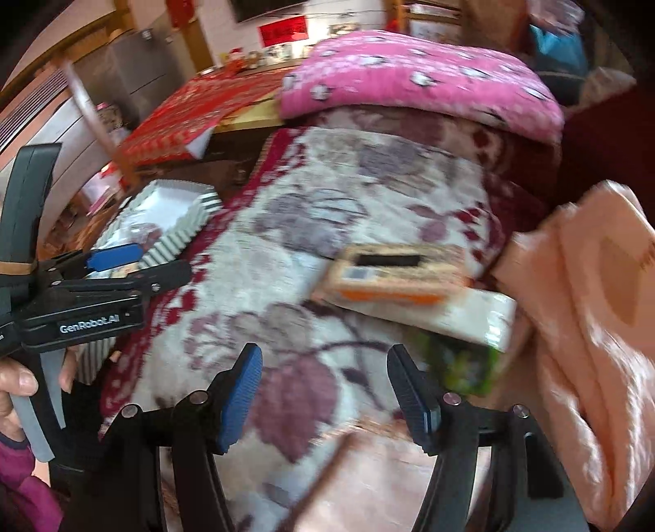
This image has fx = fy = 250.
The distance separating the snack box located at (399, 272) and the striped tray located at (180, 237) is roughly 269 mm.
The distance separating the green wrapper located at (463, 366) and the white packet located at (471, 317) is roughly 35 mm.
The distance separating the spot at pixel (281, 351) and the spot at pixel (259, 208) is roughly 201 mm.
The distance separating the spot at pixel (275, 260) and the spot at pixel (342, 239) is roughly 76 mm.
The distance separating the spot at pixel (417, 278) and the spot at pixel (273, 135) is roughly 404 mm.
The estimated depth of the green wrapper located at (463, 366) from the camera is 150 mm.
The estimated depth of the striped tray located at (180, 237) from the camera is 286 mm.
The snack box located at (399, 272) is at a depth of 180 mm.
